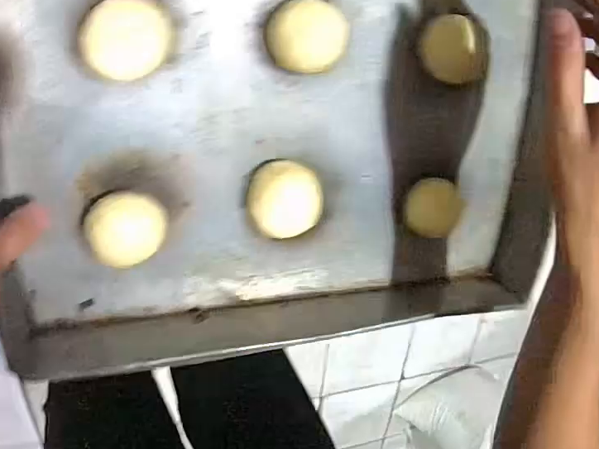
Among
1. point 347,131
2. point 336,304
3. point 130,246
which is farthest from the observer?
point 336,304

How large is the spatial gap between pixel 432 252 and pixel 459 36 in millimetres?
194

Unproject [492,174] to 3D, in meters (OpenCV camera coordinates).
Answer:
(0.174, -0.050, 0.445)

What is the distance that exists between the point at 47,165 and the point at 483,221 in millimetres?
369

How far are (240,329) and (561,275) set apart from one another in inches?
9.10

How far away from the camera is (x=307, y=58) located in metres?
0.33

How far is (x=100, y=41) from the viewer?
28.2 centimetres

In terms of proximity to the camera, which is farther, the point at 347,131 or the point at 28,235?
the point at 347,131

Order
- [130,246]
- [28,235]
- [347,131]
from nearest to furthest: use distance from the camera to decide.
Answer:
[28,235] < [130,246] < [347,131]

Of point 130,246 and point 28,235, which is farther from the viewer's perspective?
point 130,246

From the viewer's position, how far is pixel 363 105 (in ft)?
1.24

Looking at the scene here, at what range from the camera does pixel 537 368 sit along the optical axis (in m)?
0.33

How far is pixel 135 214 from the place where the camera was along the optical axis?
32.7 centimetres

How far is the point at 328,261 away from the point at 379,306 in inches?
2.88

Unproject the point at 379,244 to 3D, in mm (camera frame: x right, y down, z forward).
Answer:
(67, 16, 431)

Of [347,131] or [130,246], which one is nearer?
[130,246]

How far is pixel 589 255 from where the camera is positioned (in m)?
0.28

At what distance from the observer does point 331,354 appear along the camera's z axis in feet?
4.82

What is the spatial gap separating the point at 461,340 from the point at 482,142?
4.505 ft

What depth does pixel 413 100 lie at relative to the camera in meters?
0.39

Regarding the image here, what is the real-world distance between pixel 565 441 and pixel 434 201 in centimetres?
22.3

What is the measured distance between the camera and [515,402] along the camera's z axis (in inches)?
13.84

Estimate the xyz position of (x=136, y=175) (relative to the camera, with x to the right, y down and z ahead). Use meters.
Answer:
(-0.107, -0.035, 0.332)
